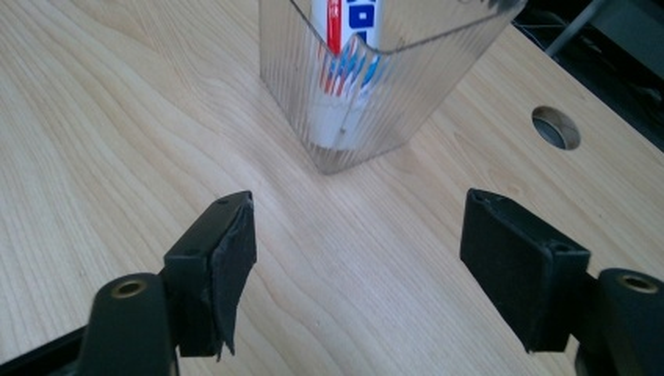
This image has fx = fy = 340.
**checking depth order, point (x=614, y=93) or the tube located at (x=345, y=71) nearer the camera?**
the tube located at (x=345, y=71)

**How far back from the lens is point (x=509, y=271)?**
7.9 cm

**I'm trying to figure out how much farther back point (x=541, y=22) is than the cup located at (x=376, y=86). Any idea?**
147.1 cm

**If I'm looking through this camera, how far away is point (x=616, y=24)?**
125.9 cm

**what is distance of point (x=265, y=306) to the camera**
18.0 cm

